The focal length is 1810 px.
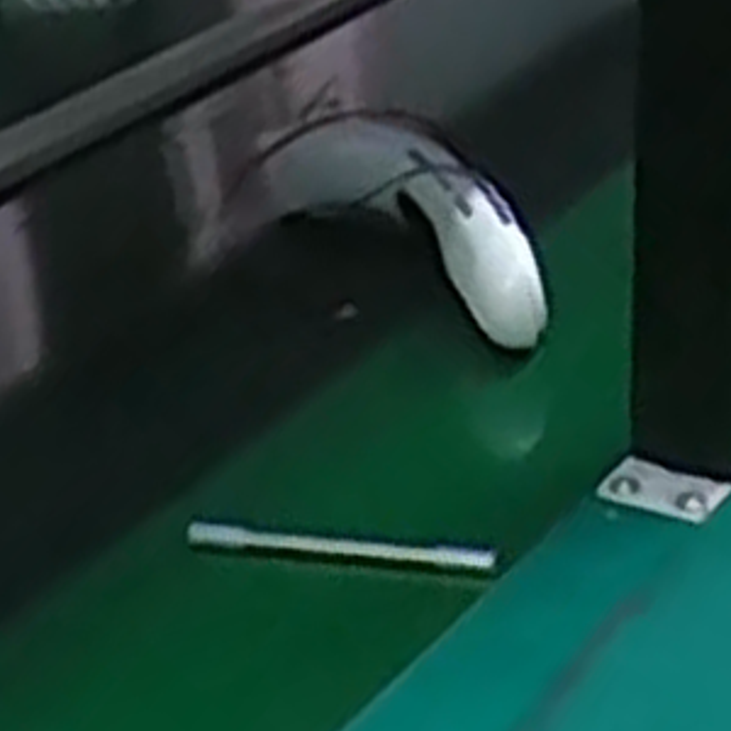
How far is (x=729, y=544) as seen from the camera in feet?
1.95

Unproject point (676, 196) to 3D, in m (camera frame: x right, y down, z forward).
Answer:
(0.099, -0.054, 0.589)

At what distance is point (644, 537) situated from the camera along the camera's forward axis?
0.60 meters

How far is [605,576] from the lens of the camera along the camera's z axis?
1.896 feet

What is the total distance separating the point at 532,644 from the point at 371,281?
0.979 feet

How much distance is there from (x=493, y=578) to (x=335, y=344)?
23.1 cm

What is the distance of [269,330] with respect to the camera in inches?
32.92

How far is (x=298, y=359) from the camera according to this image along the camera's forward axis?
831 millimetres

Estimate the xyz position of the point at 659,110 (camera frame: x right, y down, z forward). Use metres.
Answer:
(0.091, -0.079, 0.576)

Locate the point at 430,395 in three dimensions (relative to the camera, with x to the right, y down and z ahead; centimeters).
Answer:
(2.8, 1.3, 78.6)

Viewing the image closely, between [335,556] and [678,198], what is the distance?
0.17 metres

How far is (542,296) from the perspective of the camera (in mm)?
725

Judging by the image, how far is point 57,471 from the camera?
37.90 inches

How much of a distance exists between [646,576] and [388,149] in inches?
11.90

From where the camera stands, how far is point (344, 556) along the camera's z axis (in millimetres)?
618

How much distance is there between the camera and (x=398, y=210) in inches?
32.88
